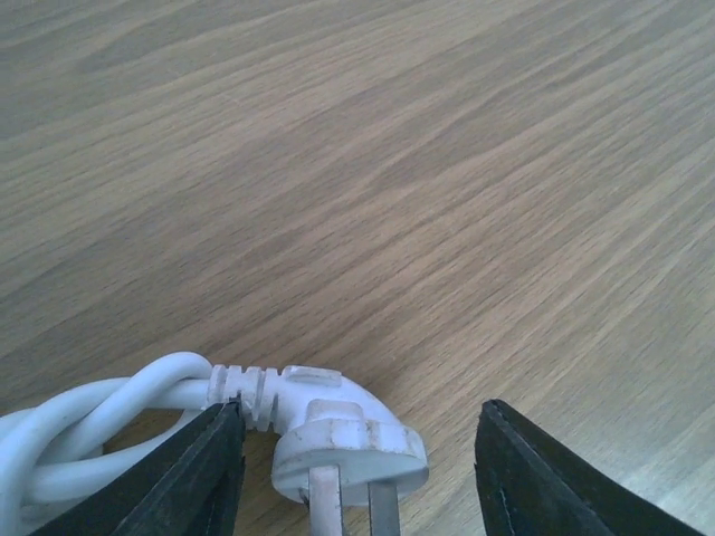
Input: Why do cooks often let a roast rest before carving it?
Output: Resting helps the meat hold on to its juices when it is cut.
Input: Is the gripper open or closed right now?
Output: The gripper is open.
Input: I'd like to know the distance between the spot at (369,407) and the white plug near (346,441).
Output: 0.6 inches
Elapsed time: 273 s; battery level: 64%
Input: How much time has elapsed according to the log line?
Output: The elapsed time is 273 s.
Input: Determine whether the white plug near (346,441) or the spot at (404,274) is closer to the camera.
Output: the white plug near (346,441)
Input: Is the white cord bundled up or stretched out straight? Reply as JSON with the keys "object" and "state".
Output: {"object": "white cord", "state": "bundled up"}
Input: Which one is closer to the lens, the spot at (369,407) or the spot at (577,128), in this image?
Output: the spot at (369,407)
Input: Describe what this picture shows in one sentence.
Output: A white electrical plug with its cable lies on a brown wood-grain surface, with two black gripper fingers at the bottom of the view.
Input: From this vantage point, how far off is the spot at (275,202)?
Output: 4.8 inches
